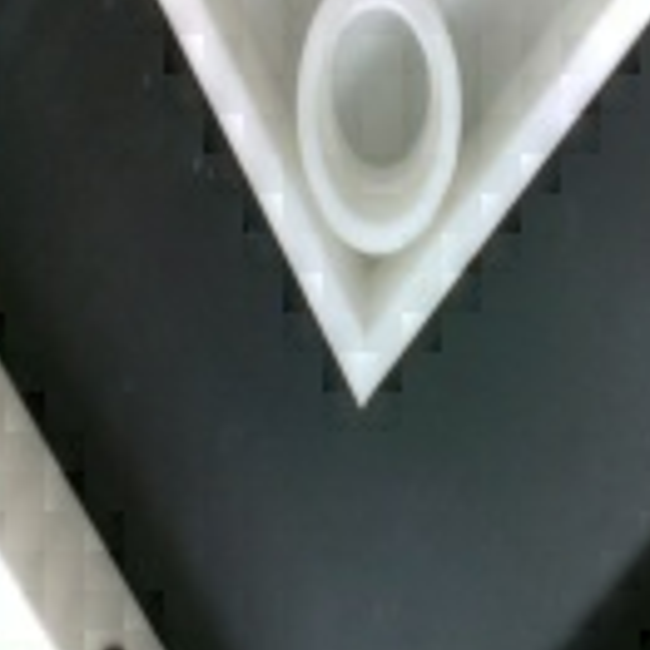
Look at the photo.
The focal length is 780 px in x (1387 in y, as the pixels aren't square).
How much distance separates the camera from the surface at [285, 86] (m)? 0.179
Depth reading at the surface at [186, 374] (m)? 0.195
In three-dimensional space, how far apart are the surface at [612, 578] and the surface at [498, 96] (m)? 0.079
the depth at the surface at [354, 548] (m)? 0.201
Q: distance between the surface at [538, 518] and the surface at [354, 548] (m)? 0.047
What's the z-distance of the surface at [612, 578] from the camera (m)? 0.198
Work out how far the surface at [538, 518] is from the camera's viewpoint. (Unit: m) 0.197
